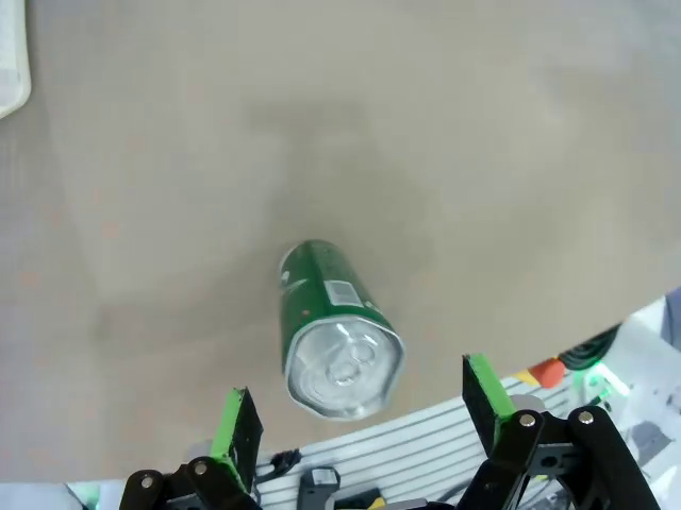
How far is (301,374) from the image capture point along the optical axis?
15.7 cm

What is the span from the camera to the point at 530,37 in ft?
0.90

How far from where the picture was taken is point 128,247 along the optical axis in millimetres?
258

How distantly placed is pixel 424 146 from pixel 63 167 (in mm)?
283

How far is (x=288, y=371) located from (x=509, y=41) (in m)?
0.32

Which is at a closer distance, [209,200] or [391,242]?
[209,200]

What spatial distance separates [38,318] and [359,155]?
0.995ft

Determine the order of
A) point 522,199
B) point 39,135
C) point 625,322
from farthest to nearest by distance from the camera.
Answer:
point 625,322 → point 522,199 → point 39,135

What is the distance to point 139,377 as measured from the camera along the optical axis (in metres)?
0.29

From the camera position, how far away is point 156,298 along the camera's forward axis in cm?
27.3

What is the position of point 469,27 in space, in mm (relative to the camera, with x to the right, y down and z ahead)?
(100, -207, 262)

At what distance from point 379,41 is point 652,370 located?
0.60m

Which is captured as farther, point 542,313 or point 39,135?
point 542,313

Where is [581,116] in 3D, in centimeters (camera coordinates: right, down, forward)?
(22.7, -15.6, 30.5)

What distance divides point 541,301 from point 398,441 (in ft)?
0.97

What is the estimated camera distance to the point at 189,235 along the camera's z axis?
26.6 cm

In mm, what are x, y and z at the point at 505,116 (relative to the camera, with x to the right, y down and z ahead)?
(134, -136, 290)

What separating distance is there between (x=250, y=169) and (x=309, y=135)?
0.160 feet

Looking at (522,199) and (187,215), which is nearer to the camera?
(187,215)

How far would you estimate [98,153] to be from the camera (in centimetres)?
23.3

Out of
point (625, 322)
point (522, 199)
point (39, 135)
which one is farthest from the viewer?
point (625, 322)

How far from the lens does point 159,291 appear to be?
272mm

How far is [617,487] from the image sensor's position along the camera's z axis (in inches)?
2.47
